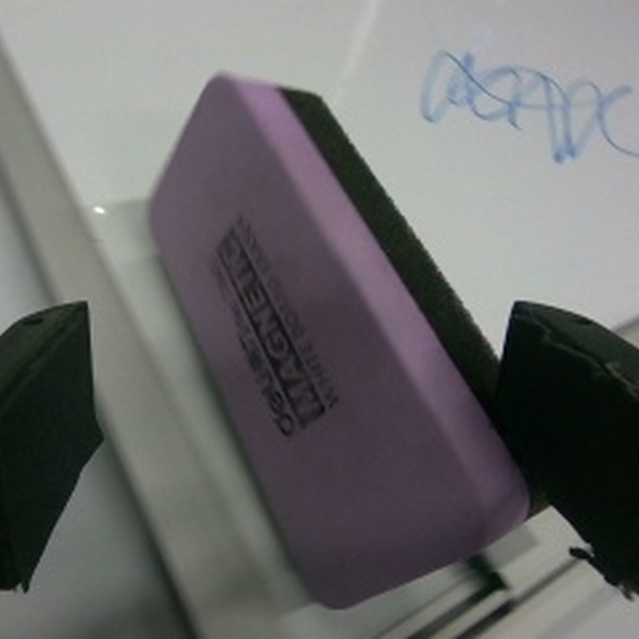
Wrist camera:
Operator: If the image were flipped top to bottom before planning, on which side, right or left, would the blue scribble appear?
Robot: right
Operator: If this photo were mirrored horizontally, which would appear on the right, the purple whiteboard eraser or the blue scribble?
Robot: the purple whiteboard eraser
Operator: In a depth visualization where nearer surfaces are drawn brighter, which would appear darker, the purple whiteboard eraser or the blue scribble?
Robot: the blue scribble
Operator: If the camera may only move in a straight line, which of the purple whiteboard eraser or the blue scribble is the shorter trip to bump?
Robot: the purple whiteboard eraser
